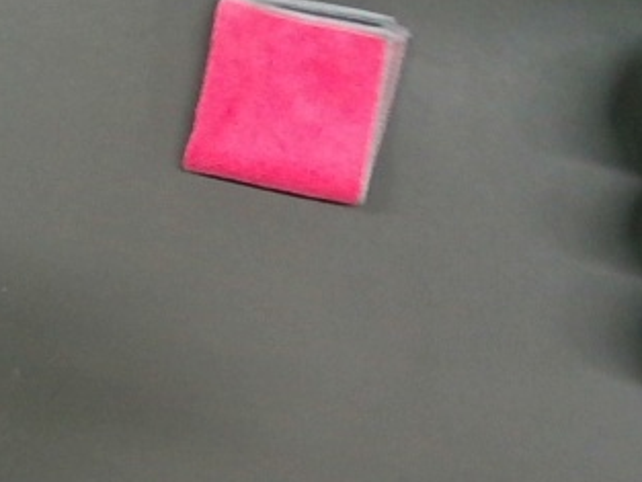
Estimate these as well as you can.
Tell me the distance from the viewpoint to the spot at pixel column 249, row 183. 540 mm
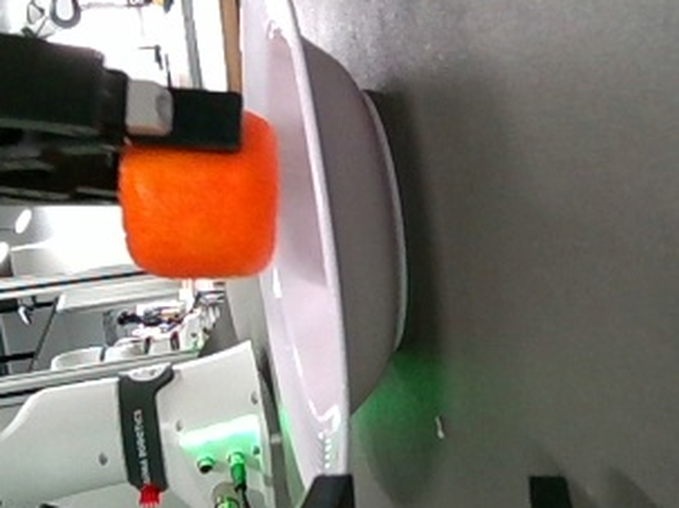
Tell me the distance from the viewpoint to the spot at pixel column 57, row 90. 280 mm
